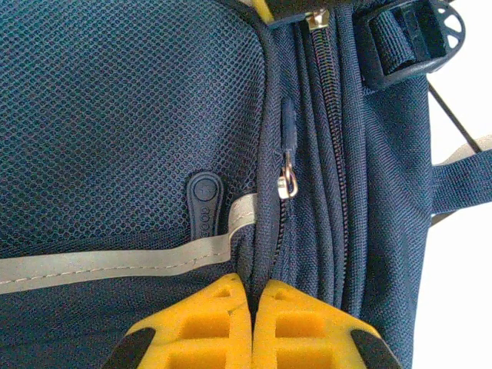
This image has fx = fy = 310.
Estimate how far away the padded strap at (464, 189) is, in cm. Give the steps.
Actual size: about 2.2 cm
Edges: (457, 161), (468, 206)
Size in the image = sqrt((468 - 457)^2 + (206 - 161)^2) = 46 px
Distance from the camera = focal length * actual size / size in the image = 310 * 2.2 / 46 = 14.8 cm
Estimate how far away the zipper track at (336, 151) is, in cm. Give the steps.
Actual size: about 8.1 cm
Edges: (321, 29), (348, 236)
Size in the image = sqrt((348 - 321)^2 + (236 - 29)^2) = 209 px
Distance from the camera = focal length * actual size / size in the image = 310 * 8.1 / 209 = 12.0 cm
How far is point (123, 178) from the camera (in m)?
0.110
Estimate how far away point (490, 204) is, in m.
0.148
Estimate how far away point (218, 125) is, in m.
0.116
